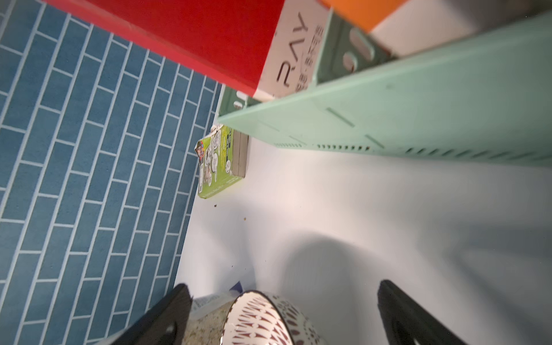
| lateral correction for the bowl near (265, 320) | left |
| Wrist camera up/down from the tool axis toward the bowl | down |
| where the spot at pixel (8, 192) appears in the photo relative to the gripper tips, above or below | above |
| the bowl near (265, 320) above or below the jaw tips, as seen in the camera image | below |
